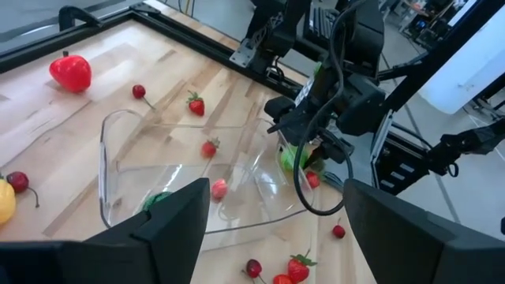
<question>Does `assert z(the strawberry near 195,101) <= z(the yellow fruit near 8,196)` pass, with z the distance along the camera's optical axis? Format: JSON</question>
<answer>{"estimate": "no"}</answer>
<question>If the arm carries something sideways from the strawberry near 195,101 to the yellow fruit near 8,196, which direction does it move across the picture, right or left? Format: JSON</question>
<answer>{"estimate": "left"}</answer>
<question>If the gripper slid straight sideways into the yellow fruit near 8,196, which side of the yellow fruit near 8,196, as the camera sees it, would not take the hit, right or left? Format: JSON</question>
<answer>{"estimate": "left"}</answer>
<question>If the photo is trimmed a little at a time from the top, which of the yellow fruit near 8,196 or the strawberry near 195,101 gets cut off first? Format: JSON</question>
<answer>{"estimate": "the strawberry"}</answer>
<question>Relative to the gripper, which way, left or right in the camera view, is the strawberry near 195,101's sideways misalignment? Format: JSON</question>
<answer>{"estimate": "left"}</answer>
